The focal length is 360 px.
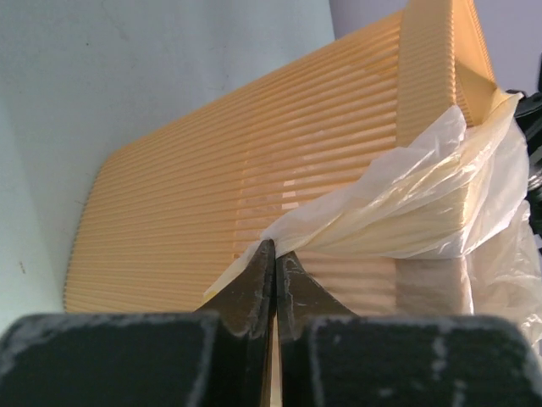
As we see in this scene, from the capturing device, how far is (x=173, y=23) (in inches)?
16.21

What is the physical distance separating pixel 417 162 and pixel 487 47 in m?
0.693

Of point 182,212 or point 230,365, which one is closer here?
point 230,365

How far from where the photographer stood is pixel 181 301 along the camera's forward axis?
7.61 inches

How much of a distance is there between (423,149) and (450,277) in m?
0.044

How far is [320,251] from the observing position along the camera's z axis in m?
0.135

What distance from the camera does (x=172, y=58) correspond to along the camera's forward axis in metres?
0.406

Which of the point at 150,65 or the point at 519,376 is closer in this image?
the point at 519,376

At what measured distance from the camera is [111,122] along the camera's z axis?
1.122 ft

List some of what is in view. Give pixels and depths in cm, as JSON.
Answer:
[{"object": "slotted bin wall", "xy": [257, 169], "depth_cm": 18.8}]

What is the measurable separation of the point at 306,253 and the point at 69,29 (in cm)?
31.0

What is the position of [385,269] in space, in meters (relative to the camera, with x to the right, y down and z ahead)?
(0.041, 0.023, 0.129)

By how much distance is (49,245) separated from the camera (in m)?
0.291

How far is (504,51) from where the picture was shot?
0.644 meters

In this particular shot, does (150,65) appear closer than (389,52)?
No

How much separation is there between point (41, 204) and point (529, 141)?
0.410 meters

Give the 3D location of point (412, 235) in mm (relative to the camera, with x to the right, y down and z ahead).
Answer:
(49, 11, 124)

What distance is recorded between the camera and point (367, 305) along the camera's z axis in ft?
0.421
